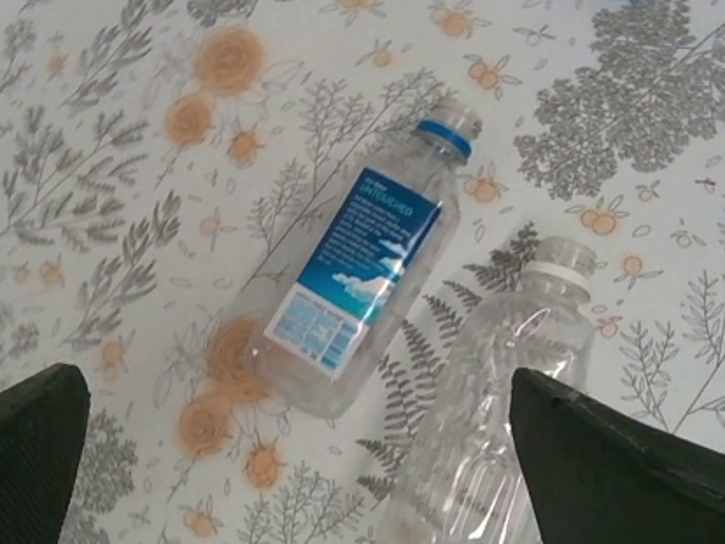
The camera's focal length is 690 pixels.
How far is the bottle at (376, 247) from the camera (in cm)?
32.6
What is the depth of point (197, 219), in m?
0.39
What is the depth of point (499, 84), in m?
0.36
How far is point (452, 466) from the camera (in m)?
0.34
